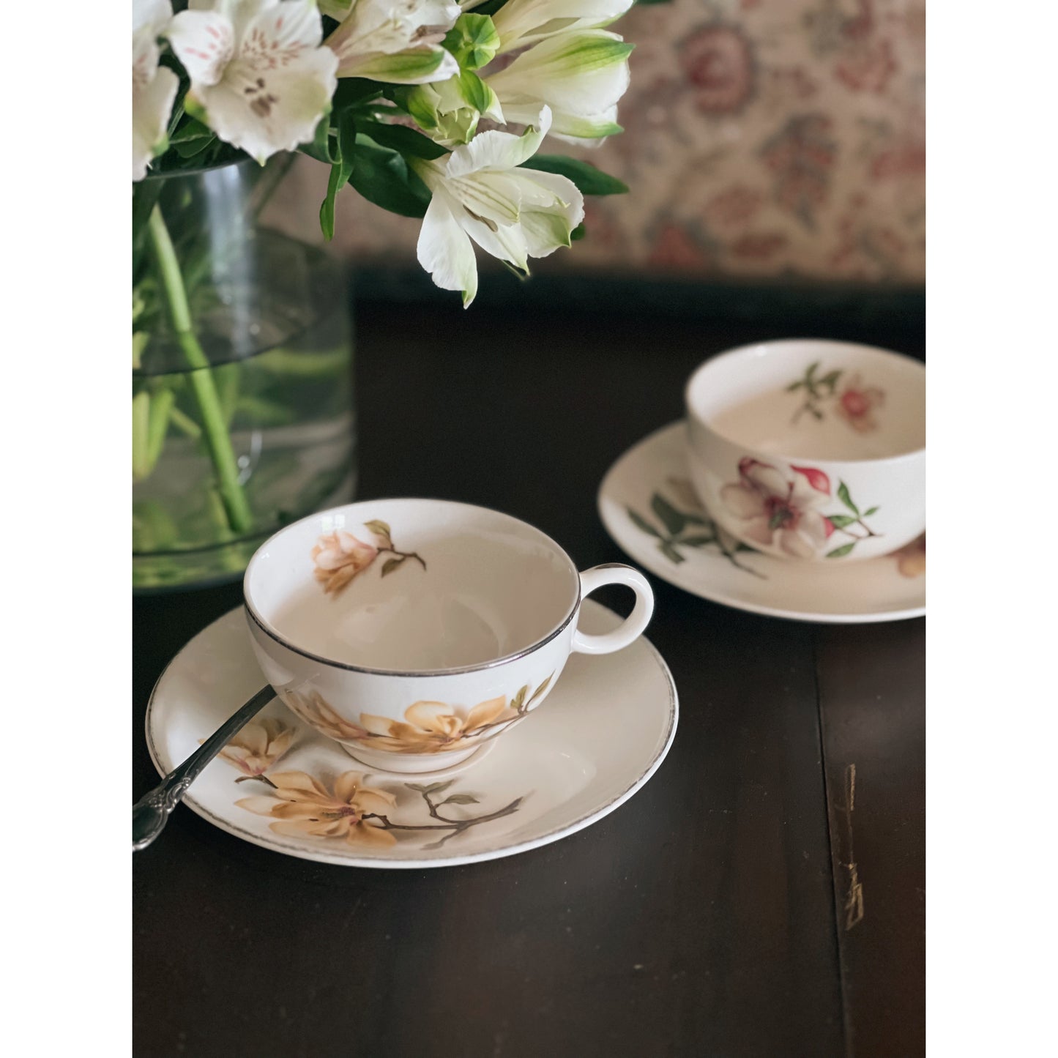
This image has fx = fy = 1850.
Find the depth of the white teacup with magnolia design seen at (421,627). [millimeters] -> 611 mm
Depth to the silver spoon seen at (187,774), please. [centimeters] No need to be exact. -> 53 cm
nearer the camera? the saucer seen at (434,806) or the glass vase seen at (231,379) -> The saucer
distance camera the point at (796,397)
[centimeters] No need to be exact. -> 76 cm
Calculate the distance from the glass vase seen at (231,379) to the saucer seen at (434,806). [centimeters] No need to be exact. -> 19 cm
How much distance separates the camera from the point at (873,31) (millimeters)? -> 855 mm
